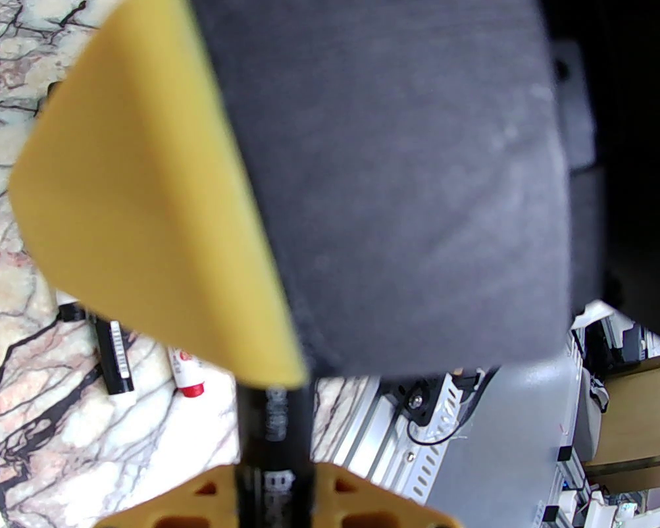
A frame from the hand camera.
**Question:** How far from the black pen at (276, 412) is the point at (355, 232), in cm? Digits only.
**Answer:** 4.6

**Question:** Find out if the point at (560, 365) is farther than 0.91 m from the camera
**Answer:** No

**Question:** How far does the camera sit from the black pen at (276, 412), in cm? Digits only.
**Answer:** 6.9

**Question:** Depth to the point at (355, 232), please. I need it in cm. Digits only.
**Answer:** 3.3

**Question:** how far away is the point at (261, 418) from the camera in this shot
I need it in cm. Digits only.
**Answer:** 6.9

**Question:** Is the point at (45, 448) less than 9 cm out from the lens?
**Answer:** No

